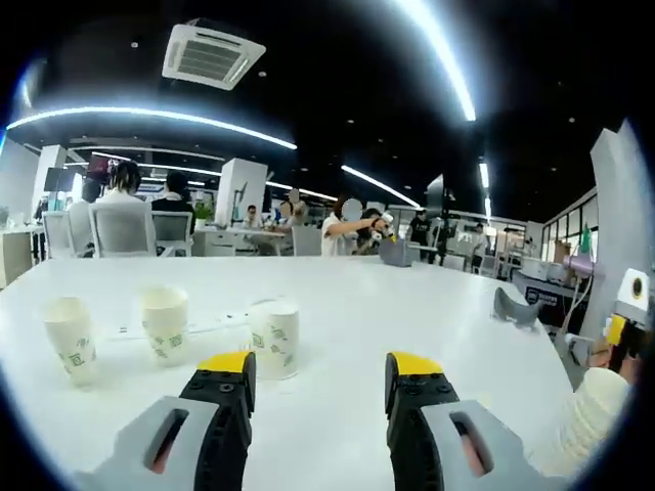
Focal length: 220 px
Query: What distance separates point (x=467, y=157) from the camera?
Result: Roughly 3.01 m
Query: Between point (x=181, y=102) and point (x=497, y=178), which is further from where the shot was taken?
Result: Point (x=497, y=178)
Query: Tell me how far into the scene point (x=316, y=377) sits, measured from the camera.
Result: Roughly 0.23 m
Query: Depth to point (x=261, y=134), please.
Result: Roughly 3.47 m
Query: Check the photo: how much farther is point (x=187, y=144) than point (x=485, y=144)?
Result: Roughly 1.67 m
